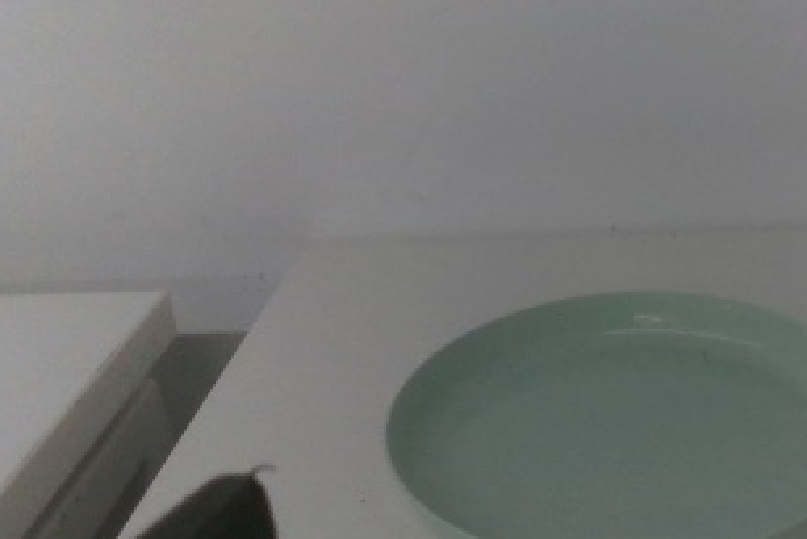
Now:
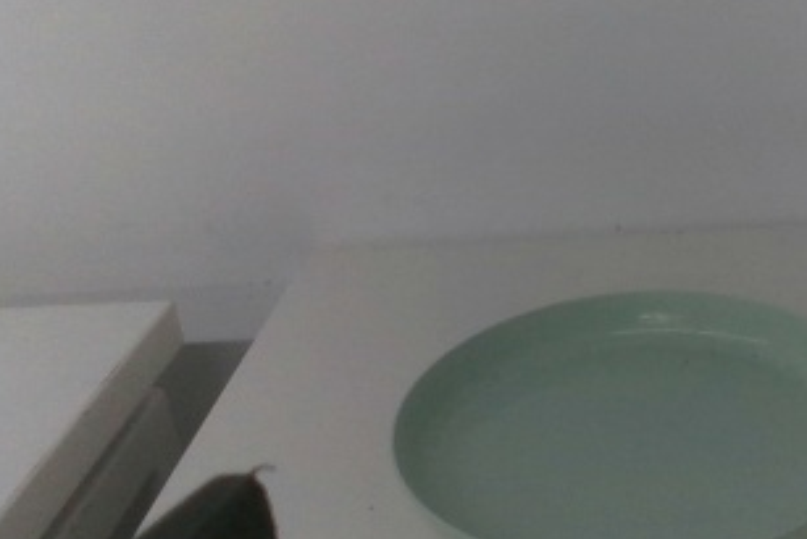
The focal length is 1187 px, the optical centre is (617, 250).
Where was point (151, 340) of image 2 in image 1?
[144, 330]
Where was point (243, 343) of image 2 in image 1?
[236, 335]
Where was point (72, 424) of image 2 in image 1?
[65, 413]
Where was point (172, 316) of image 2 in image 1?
[166, 307]
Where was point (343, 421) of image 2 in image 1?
[336, 415]
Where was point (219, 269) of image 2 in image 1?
[213, 261]
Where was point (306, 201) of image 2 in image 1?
[302, 194]
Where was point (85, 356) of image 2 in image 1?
[78, 345]
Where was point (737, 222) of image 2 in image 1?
[731, 224]
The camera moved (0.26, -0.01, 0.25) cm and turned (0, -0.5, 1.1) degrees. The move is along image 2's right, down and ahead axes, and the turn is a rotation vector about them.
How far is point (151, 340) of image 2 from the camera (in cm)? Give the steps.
In image 1: (144, 330)
Lens distortion: small
Without the rotation = (144, 330) rotated by (0, 0.5, -1.1) degrees = (158, 339)
Disparity in x = 158 − 151 = 7 px, too small to triangulate
Estimated depth ≈ 57.8 cm
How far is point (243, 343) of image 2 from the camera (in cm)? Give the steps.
In image 1: (236, 335)
Lens distortion: small
Without the rotation = (236, 335) rotated by (0, 0.5, -1.1) degrees = (249, 342)
Disparity in x = 249 − 243 = 6 px, too small to triangulate
Estimated depth ≈ 68.5 cm
